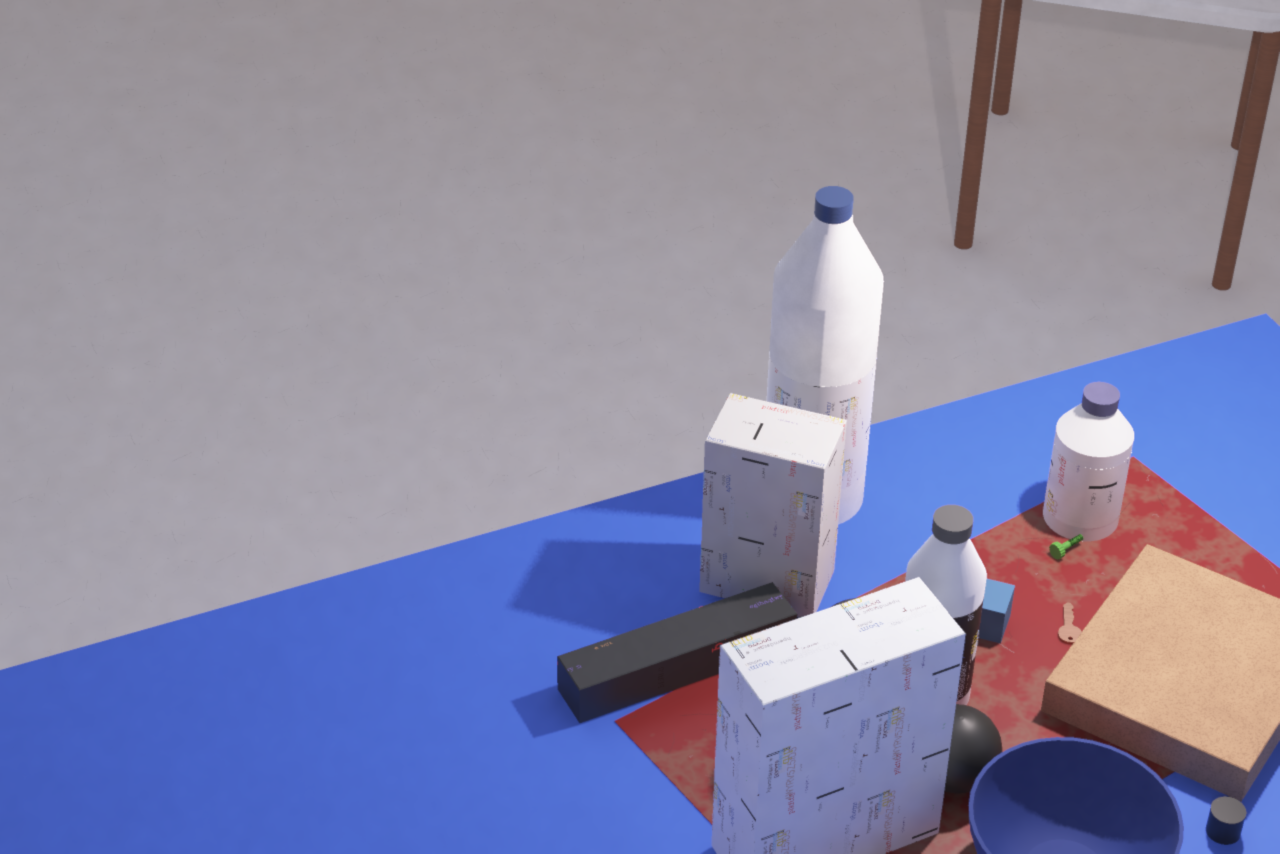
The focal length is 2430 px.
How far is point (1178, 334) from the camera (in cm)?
345.5
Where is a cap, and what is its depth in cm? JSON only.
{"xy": [1225, 820], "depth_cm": 179.1}
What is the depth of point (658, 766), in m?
1.857
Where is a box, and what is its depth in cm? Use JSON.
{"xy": [837, 728], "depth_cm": 167.3}
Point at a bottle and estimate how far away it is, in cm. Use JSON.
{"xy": [829, 331], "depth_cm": 193.2}
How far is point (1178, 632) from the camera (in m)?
1.925
